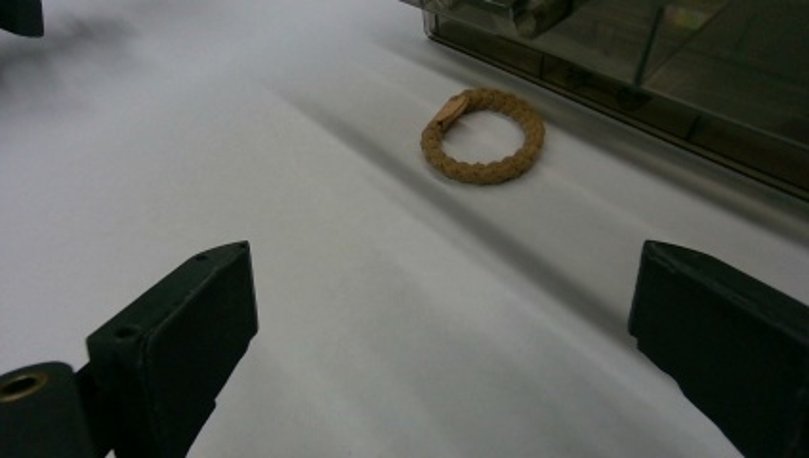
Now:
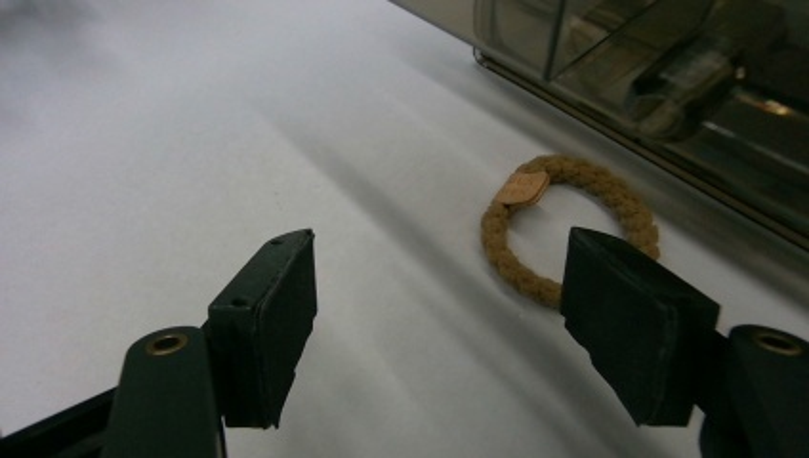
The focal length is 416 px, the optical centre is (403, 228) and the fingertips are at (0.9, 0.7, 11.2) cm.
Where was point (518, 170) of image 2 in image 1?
[449, 100]
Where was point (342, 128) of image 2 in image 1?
[326, 90]
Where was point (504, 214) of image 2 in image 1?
[437, 128]
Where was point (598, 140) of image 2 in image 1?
[515, 81]
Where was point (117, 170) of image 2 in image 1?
[159, 132]
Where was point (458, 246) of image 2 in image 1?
[406, 154]
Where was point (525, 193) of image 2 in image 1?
[450, 111]
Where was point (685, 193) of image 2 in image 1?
[577, 110]
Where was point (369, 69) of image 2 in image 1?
[347, 50]
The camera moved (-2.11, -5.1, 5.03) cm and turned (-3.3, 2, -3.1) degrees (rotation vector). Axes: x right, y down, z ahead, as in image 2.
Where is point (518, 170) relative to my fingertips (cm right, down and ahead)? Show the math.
Same point in image 1: (449, 100)
Lens distortion: small
Without the rotation = (449, 100) rotated by (3.3, -2, 3.1) degrees = (443, 76)
Disparity in y = 76 - 170 = -94 px
Pixels from centre = 76 - 228 = -152 px
Depth = (focal length * move down - pixels from centre * move ahead) / disparity = (416 * (-5.1) - (-152) * 5.03) / (-94) = (-2121.6 - (-764.56)) / (-94) = -1357.04 / (-94) = 14.4 cm
Right of the camera = (x - centre x) * depth / focal length = (518 - 403) * 14.4 / 416 = 4.0 cm
Down from the camera = (y - centre y) * depth / focal length = (170 - 228) * 14.4 / 416 = -2.0 cm
Offset = (right, down, depth) - fingertips = (4.0, -2.0, 14.4) - (0.9, 0.7, 11.2) = (3.1, -2.7, 3.2) cm
Between the fingers? no
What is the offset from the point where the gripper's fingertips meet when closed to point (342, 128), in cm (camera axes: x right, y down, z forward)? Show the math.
Same point in image 1: (326, 90)
Lens distortion: small
Without the rotation = (326, 90) rotated by (3.3, -2, 3.1) degrees = (318, 57)
Disparity in y = 57 - 128 = -71 px
Pixels from centre = 57 - 228 = -171 px
Depth = (focal length * move down - pixels from centre * move ahead) / disparity = (416 * (-5.1) - (-171) * 5.03) / (-71) = (-2121.6 - (-860.13)) / (-71) = -1261.47 / (-71) = 17.8 cm
Right of the camera = (x - centre x) * depth / focal length = (342 - 403) * 17.8 / 416 = -2.6 cm
Down from the camera = (y - centre y) * depth / focal length = (128 - 228) * 17.8 / 416 = -4.3 cm
Offset = (right, down, depth) - fingertips = (-2.6, -4.3, 17.8) - (0.9, 0.7, 11.2) = (-3.5, -5.0, 6.6) cm
Between the fingers? no
